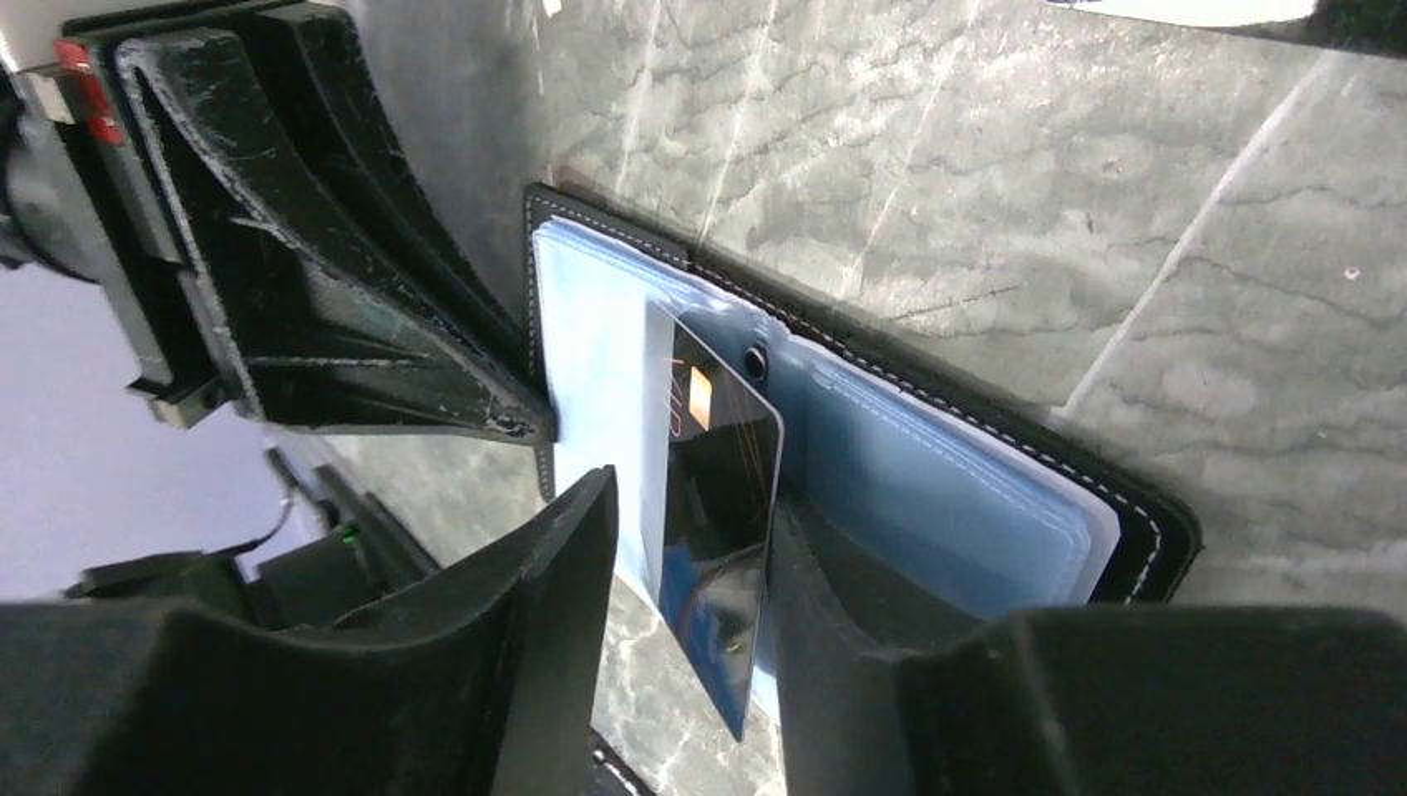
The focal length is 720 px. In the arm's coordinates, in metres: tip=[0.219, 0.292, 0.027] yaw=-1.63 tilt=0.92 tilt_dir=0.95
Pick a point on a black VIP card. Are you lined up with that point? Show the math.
Black VIP card: at (725, 423)
Spot straight below the gripper: (710, 474)
Error right in the image ~ 0.004 m
Error up in the image ~ 0.013 m
Image right, in the arm's axes = (cos(yaw), sin(yaw)) = (cos(-1.63), sin(-1.63)) = (-0.059, -0.998)
Image up, in the arm's axes = (-sin(yaw), cos(yaw)) = (0.998, -0.059)
Move = error right * image right + error up * image up = 0.004 * (-0.059, -0.998) + 0.013 * (0.998, -0.059) = (0.013, -0.005) m
Target = tip + move = (0.219, 0.292) + (0.013, -0.005) = (0.232, 0.287) m
Distance to move = sqrt(0.013**2 + (-0.005)**2) = 0.014 m
Lined up (within 0.02 m)? 0.014 < 0.02, so yes
